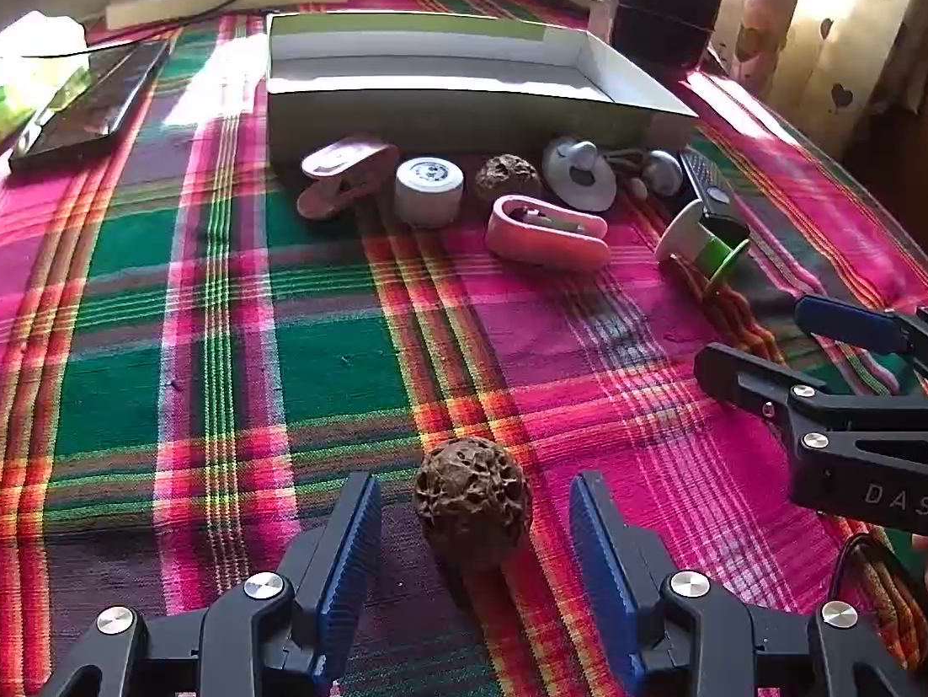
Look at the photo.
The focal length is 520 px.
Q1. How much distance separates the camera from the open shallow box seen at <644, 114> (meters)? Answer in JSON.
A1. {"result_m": 0.256}

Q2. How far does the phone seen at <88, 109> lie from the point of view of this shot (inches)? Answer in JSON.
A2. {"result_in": 9.0}

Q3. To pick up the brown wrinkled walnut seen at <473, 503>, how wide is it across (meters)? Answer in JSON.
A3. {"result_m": 0.027}

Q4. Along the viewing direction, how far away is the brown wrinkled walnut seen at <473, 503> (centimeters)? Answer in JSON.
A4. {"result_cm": 11.1}

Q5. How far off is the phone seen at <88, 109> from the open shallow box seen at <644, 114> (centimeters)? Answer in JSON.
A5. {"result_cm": 33.3}

